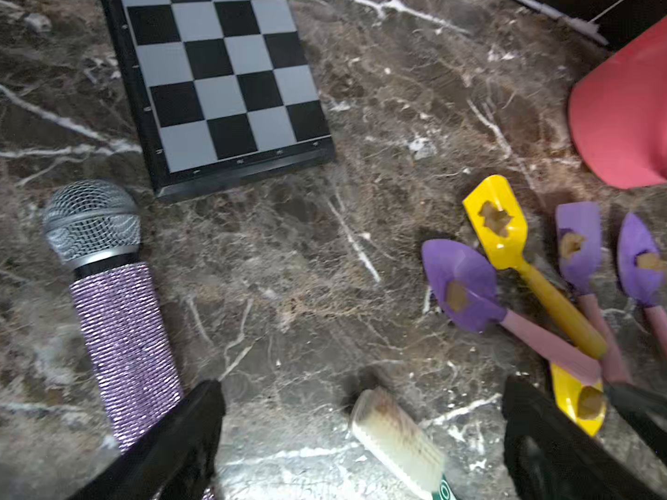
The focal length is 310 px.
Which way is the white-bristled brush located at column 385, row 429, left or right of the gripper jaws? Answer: Right
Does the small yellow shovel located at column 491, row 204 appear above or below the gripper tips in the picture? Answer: Above
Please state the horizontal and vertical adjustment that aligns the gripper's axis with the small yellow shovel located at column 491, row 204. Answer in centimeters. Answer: 14.3 centimeters to the right; 5.4 centimeters down
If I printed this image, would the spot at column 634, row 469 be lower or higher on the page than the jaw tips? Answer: Lower
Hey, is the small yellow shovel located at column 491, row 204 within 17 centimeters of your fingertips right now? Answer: No
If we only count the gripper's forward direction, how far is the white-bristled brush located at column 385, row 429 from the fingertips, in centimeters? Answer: 9.0 centimeters
